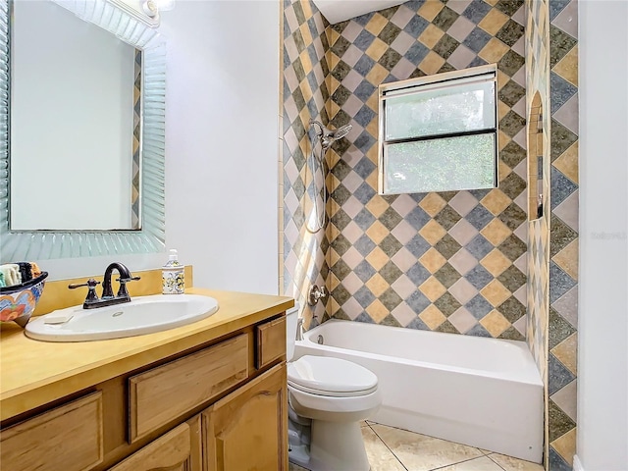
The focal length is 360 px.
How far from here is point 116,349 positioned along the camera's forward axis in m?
0.70

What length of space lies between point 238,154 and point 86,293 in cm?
102

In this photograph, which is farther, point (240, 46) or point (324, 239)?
point (324, 239)

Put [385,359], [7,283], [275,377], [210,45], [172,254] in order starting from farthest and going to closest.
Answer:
[385,359] > [210,45] > [172,254] > [275,377] > [7,283]

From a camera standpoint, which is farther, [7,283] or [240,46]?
[240,46]

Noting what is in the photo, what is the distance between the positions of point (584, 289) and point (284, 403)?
1.32 metres

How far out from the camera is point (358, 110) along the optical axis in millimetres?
2881

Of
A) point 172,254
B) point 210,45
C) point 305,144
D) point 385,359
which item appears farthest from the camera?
point 305,144

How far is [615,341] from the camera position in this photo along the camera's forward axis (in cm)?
144

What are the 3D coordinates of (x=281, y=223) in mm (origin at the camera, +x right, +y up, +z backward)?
(-204, 76, -2262)

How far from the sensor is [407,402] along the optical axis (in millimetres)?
2043

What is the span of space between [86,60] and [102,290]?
2.51 feet

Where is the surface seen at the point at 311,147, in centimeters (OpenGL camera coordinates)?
(-2, 64, -267)

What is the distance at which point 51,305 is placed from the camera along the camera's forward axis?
106 centimetres

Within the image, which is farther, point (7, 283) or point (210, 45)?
point (210, 45)

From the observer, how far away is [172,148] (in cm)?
150

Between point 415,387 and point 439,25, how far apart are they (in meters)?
2.45

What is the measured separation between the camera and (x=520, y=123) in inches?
93.7

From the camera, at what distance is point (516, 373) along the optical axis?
1940 millimetres

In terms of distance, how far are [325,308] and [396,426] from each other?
1.07 metres

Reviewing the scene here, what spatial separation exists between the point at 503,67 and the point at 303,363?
2291 millimetres

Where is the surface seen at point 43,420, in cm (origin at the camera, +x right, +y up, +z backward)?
(-41, -28, -56)

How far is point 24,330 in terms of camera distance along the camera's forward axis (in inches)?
33.9
